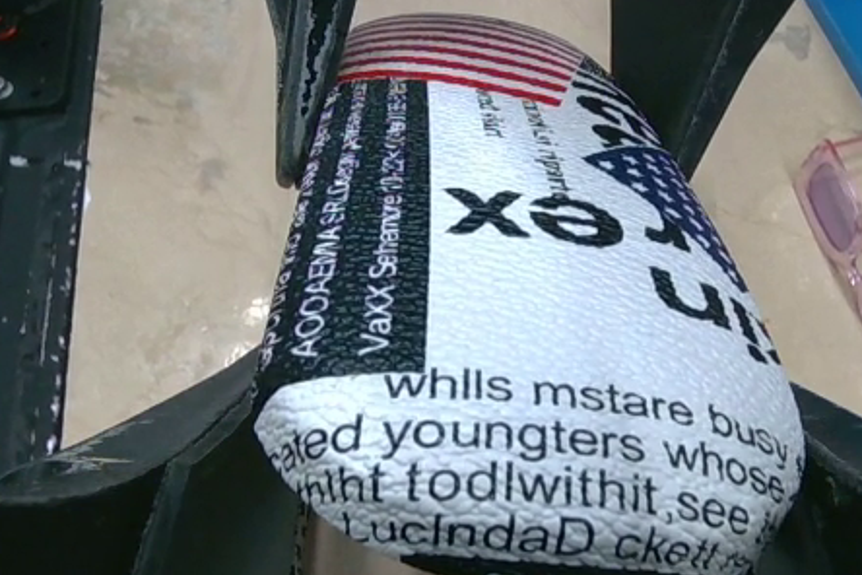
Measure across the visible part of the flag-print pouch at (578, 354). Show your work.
Actual span ≈ 5.7 cm
Edges: (263, 354), (775, 354)
Span in the image = 775 - 263 = 512 px
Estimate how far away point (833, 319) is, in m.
0.413
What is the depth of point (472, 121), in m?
0.107
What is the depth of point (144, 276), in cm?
40.4
